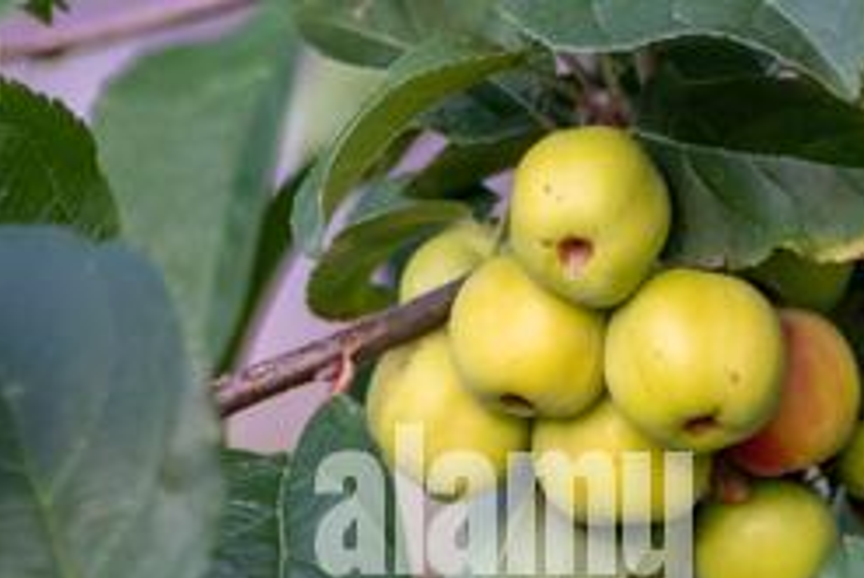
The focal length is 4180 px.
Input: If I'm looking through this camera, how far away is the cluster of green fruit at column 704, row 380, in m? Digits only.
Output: 0.680
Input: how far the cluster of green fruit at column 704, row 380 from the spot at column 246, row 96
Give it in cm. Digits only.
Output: 14.2
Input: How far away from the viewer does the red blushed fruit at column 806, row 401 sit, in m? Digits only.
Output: 0.711
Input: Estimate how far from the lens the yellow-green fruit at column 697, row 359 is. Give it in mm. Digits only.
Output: 678
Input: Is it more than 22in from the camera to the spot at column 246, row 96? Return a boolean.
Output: True
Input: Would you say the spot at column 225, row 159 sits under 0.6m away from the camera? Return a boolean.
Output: False
